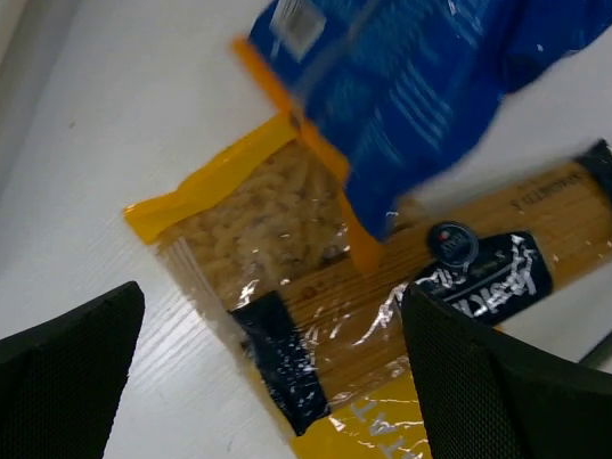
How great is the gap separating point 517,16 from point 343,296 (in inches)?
6.35

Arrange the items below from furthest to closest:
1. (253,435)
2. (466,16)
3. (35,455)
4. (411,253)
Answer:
(253,435), (411,253), (466,16), (35,455)

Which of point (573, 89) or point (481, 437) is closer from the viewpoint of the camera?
point (481, 437)

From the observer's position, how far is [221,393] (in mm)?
331

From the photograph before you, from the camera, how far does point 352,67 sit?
0.21 meters

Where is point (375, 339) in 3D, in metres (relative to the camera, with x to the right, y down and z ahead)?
(0.041, 0.065, 0.264)

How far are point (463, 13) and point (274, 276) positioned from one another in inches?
7.08

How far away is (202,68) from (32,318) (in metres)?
0.23

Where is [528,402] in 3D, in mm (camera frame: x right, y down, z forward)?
(35, 27, 70)

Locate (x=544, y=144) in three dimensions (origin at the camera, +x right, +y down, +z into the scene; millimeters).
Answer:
(176, -63, 337)

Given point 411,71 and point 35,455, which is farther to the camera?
point 411,71

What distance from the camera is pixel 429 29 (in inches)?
7.03

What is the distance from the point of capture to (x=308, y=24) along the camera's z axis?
24.0cm

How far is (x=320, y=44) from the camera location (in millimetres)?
233

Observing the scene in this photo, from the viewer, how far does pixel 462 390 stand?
0.10 m

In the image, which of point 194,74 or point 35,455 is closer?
point 35,455

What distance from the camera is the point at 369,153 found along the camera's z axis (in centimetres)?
20.7

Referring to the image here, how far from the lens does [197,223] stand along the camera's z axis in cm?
30.7

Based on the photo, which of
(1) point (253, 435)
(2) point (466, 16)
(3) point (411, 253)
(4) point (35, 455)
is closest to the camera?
(4) point (35, 455)

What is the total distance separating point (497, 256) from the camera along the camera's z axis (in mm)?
284

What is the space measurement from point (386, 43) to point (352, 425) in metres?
0.22

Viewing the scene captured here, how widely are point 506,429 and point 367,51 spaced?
6.71 inches

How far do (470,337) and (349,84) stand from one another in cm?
15.1
